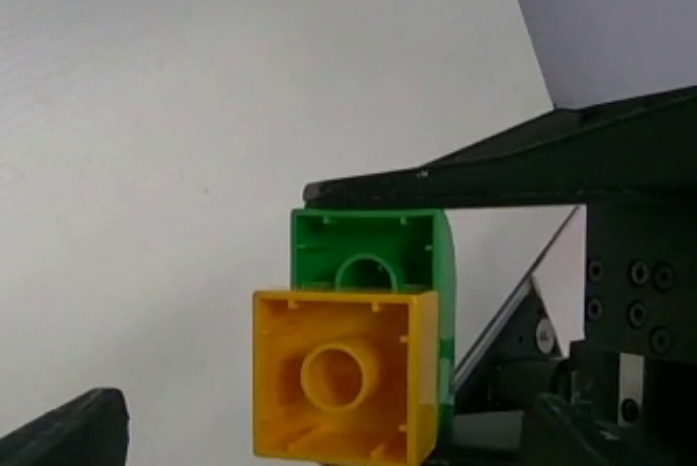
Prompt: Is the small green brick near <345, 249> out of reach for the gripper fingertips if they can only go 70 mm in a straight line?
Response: nope

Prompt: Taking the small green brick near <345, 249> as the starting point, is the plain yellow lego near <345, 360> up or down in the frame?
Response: down

